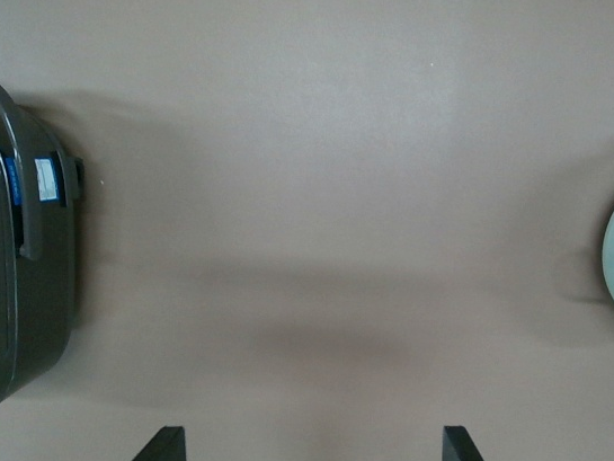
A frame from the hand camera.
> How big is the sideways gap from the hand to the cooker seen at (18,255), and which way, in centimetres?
Left: 31.3 centimetres
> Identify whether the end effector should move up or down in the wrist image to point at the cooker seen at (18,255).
Up
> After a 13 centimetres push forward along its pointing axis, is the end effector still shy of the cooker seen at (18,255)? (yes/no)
Yes
